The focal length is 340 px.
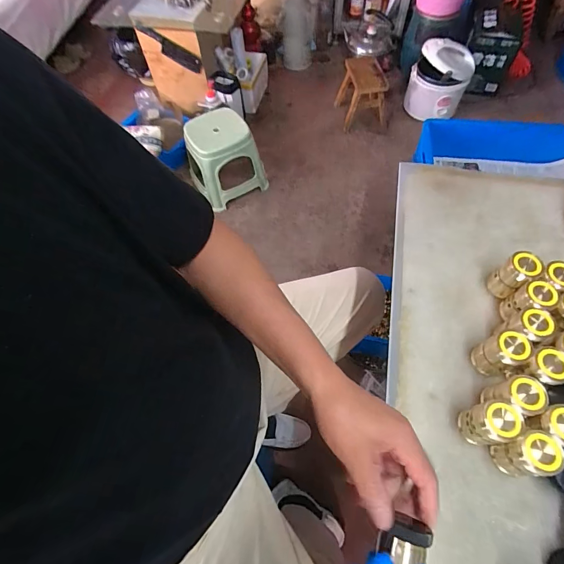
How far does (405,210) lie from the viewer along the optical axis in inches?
21.77

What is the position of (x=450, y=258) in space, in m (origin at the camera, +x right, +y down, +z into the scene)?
(0.244, -0.034, 0.499)

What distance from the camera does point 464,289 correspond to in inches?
18.26

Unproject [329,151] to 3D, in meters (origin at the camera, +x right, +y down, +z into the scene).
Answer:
(0.244, -0.666, 1.762)

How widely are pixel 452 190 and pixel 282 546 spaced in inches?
23.59

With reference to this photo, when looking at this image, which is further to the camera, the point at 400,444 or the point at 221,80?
the point at 221,80

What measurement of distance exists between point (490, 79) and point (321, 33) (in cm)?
99.6

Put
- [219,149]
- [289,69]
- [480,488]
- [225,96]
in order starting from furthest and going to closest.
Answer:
[289,69]
[225,96]
[219,149]
[480,488]

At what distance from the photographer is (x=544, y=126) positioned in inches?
35.65

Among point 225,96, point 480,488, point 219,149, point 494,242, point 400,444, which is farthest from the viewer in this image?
point 225,96

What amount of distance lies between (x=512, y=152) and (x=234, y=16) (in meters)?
1.502

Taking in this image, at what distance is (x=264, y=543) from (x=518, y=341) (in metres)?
0.430

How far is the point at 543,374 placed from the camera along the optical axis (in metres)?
0.363

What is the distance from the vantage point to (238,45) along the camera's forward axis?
5.511 ft

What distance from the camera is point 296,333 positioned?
348mm

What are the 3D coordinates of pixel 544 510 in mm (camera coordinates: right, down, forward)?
(267, 232, 350)

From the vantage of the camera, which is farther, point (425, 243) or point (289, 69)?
point (289, 69)

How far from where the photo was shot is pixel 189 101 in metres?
1.643

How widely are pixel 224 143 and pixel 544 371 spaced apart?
1.298m

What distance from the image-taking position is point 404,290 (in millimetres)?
478

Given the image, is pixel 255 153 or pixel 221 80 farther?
pixel 221 80

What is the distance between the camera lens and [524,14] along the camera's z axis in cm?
178.4

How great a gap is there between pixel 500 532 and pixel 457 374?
0.156 m
